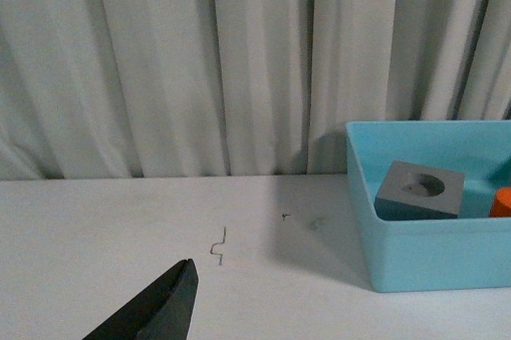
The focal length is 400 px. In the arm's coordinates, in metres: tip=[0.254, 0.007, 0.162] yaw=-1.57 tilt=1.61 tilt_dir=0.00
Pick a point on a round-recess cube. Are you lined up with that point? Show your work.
Round-recess cube: pixel (421, 190)
Going straight down, the gripper lands: below the picture
Offset right in the picture ≈ 0.124 m
Offset up in the picture ≈ 0.332 m
Picture right, in the arm's axes = (cos(yaw), sin(yaw)) = (cos(-1.57), sin(-1.57)) = (0.001, -1.000)
Picture up, in the arm's axes = (-sin(yaw), cos(yaw)) = (1.000, 0.001)
Move = offset right * picture right + offset up * picture up = 0.124 * (0.001, -1.000) + 0.332 * (1.000, 0.001) = (0.332, -0.124) m
Target = tip + move = (0.254, 0.007) + (0.332, -0.124) = (0.586, -0.117) m
Length of the move = sqrt(0.332^2 + (-0.124)^2) = 0.354 m
Lined up (within 0.02 m)? 0.354 >= 0.02, so no
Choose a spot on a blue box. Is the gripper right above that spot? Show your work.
Blue box: pixel (476, 254)
Going straight down, the gripper lands: below the picture
Offset right in the picture ≈ 0.161 m
Offset up in the picture ≈ 0.238 m
Picture right, in the arm's axes = (cos(yaw), sin(yaw)) = (cos(-1.57), sin(-1.57)) = (0.001, -1.000)
Picture up, in the arm's axes = (-sin(yaw), cos(yaw)) = (1.000, 0.001)
Move = offset right * picture right + offset up * picture up = 0.161 * (0.001, -1.000) + 0.238 * (1.000, 0.001) = (0.238, -0.161) m
Target = tip + move = (0.254, 0.007) + (0.238, -0.161) = (0.492, -0.154) m
Length of the move = sqrt(0.238^2 + (-0.161)^2) = 0.287 m
Lined up (within 0.02 m)? 0.287 >= 0.02, so no
